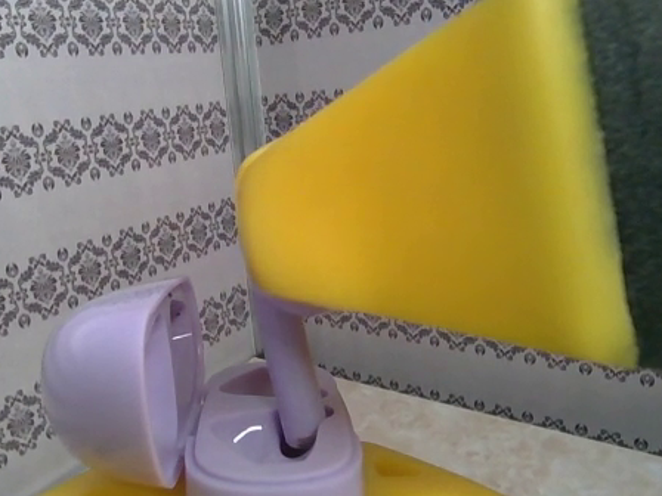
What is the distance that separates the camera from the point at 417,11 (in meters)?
0.668

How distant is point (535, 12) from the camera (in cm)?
4.6

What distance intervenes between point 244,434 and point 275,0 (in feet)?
2.541

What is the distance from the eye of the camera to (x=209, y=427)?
6.8cm

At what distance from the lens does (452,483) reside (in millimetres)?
73

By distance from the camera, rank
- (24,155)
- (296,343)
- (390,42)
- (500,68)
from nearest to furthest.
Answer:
(500,68) → (296,343) → (24,155) → (390,42)

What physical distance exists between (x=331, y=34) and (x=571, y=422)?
0.549 metres

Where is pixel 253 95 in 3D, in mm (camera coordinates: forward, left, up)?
(806, 109, 213)

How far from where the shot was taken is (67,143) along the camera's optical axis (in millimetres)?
602

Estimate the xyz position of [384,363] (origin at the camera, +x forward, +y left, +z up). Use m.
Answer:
(0.823, -0.074, -0.163)

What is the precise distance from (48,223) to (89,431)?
0.600 metres

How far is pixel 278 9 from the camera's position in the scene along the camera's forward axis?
75.9 cm

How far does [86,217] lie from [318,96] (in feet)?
1.090

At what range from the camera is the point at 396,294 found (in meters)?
0.058

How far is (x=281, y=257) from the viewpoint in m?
0.064

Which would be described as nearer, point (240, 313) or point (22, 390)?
point (22, 390)

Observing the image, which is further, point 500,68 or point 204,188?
point 204,188
